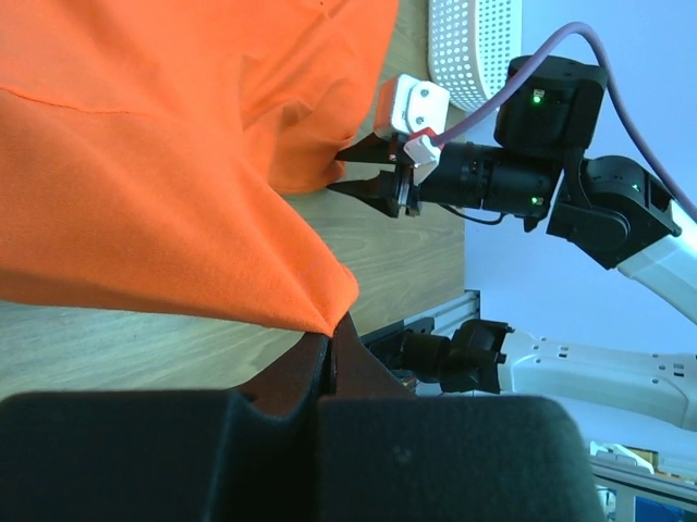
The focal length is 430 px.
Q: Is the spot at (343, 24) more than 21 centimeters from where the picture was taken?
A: yes
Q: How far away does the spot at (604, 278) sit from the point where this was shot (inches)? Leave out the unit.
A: 28.3
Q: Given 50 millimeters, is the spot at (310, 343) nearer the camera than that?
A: no
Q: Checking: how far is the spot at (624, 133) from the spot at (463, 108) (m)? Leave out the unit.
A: 0.259
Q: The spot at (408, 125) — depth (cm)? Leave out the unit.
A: 28.9
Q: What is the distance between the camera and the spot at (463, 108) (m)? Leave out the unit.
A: 0.715
